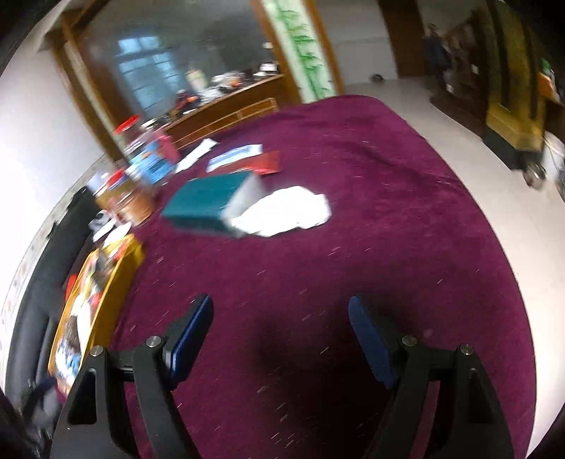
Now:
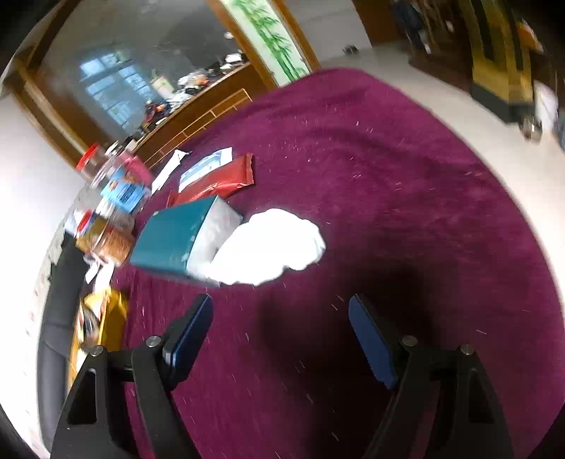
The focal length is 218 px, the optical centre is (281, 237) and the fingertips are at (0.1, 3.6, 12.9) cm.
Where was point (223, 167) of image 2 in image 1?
[254, 157]
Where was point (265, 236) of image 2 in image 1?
[287, 201]
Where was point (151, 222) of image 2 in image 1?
[187, 186]
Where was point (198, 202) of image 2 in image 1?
[236, 173]
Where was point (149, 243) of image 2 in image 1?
[185, 199]
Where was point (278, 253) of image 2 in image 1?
[294, 213]
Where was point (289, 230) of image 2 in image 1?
[305, 199]
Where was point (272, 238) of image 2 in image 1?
[291, 203]
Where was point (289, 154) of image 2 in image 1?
[309, 156]
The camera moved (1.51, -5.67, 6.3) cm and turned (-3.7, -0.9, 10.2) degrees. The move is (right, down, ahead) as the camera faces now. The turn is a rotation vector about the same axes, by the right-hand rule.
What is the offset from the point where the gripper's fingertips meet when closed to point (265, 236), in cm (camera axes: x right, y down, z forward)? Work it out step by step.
Match in image 1: (287, 201)
Lens distortion: small
Corrected for the turn = (287, 201) rotated by (3.7, 0.9, -10.2) degrees = (283, 186)
Disparity in y = 186 - 236 = -50 px
Pixels from centre = 186 - 237 = -51 px
Depth = (focal length * move down - pixels from centre * move ahead) / disparity = (218 * (-5.67) - (-51) * 6.3) / (-50) = (-1236.06 - (-321.3)) / (-50) = -914.76 / (-50) = 18.3 cm
Right of the camera = (x - centre x) * depth / focal length = (265 - 281) * 18.3 / 218 = -1.3 cm
Down from the camera = (y - centre y) * depth / focal length = (236 - 237) * 18.3 / 218 = -0.1 cm
From the fingertips = (right, down, depth) - fingertips = (-1.3, -0.1, 18.3) - (0.1, 3.6, 12.9) = (-1.4, -3.7, 5.4) cm
Between the fingers? no
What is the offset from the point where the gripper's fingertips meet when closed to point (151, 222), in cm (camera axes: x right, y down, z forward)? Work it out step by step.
Match in image 1: (187, 186)
Lens distortion: too large to triangulate
Estimated depth: about 26.0 cm
Right of the camera: about -17.9 cm
Down from the camera: about -2.0 cm
From the fingertips = (right, down, depth) - fingertips = (-17.9, -2.0, 26.0) - (0.1, 3.6, 12.9) = (-18.0, -5.6, 13.1) cm
Between the fingers? no
